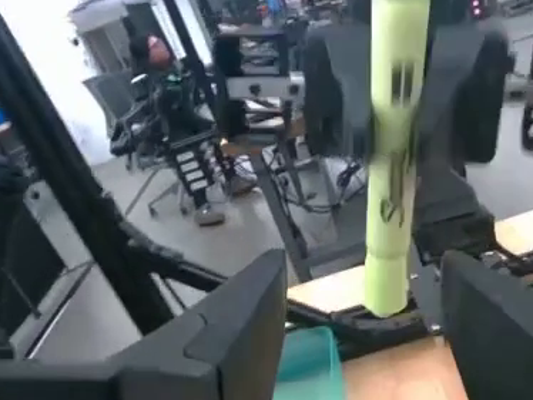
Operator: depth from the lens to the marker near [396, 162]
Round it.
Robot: ~16 cm
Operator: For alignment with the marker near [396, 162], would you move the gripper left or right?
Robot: Right
